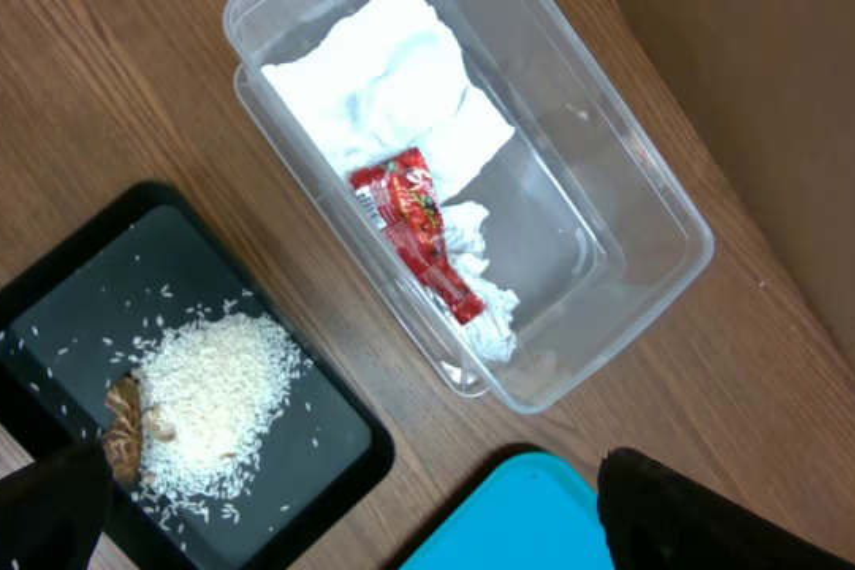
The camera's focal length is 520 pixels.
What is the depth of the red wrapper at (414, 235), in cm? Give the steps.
Real span ≈ 11.2 cm
Edges: (384, 163), (443, 303)
Apparent span = √((443 - 384)² + (303 - 163)²) = 152 px
Distance = focal length · real span / apparent span = 520 · 11.2 / 152 = 38.3 cm
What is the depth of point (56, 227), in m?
0.375
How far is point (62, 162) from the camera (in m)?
0.376
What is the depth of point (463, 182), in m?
0.411
